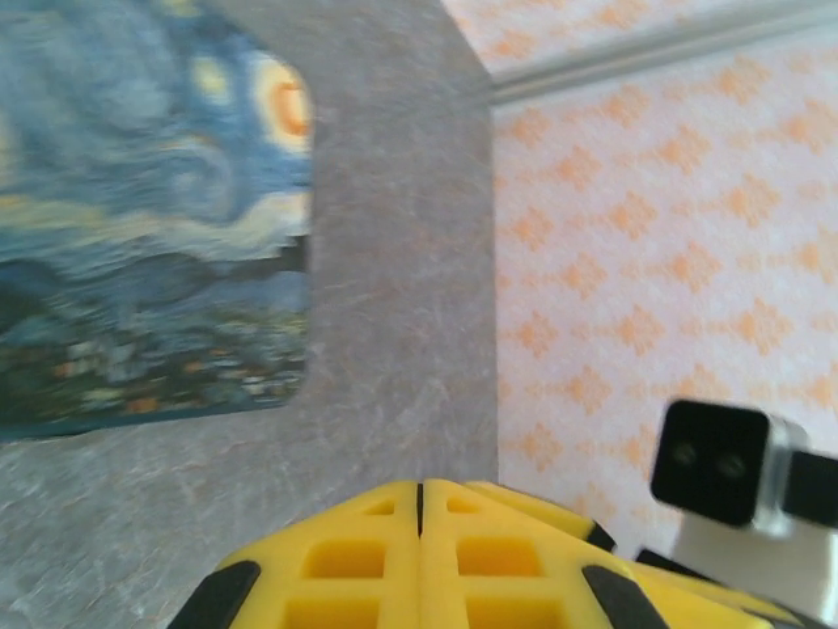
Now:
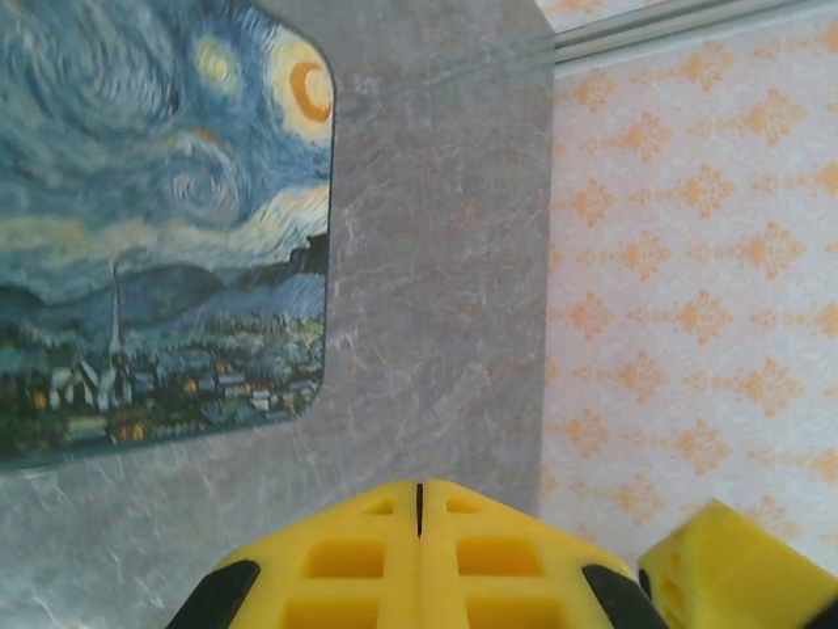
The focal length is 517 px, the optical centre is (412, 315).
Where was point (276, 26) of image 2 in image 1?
[260, 51]
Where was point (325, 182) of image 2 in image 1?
[306, 190]
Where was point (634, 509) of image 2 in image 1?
[589, 517]
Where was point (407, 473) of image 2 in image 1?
[375, 485]
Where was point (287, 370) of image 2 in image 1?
[276, 358]
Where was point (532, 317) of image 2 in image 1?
[483, 336]
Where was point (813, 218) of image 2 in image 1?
[725, 237]
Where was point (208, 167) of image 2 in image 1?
[206, 168]
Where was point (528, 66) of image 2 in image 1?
[468, 104]
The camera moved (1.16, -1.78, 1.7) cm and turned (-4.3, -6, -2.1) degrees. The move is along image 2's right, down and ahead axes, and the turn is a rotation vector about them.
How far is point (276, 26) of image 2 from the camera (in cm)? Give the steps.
Same point in image 1: (260, 51)
Lens distortion: small
With the camera's turn undone = (260, 51) rotated by (4.3, 6, 2.1) degrees = (323, 3)
Parallax in x = 323 - 276 = 47 px
Pixels from centre = 323 - 412 = -89 px
Depth = (focal length * move right - pixels from centre * move ahead) / parallax = (517 * 1.16 - (-89) * 1.7) / 47 = (599.72 - (-151.3)) / 47 = 751.02 / 47 = 16.0 cm
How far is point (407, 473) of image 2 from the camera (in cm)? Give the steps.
Same point in image 1: (375, 485)
Lens distortion: small
With the camera's turn undone = (375, 485) rotated by (4.3, 6, 2.1) degrees = (424, 442)
Parallax in y = 442 - 473 = -31 px
Pixels from centre = 442 - 315 = 127 px
Depth = (focal length * move down - pixels from centre * move ahead) / parallax = (517 * (-1.78) - 127 * 1.7) / (-31) = (-920.26 - 215.9) / (-31) = -1136.16 / (-31) = 36.7 cm
